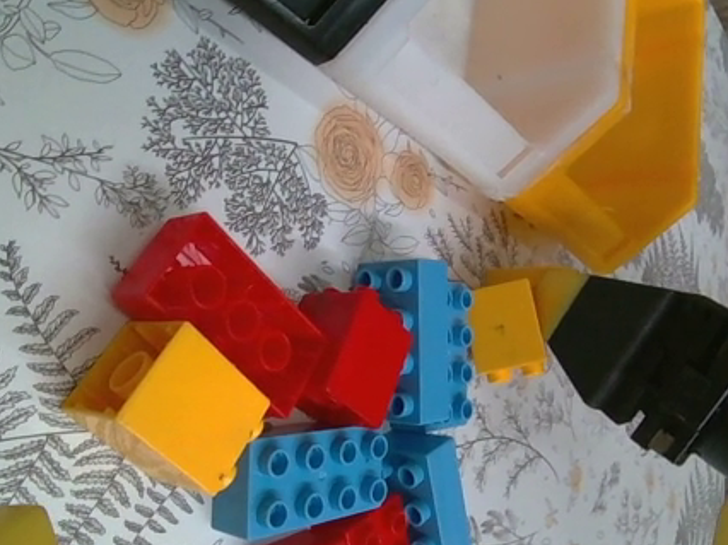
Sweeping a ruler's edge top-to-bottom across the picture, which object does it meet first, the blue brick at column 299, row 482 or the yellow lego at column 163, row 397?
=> the yellow lego
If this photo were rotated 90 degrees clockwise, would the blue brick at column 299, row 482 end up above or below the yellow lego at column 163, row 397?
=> below
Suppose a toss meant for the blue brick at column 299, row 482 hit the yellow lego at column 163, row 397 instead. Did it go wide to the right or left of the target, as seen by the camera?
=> left
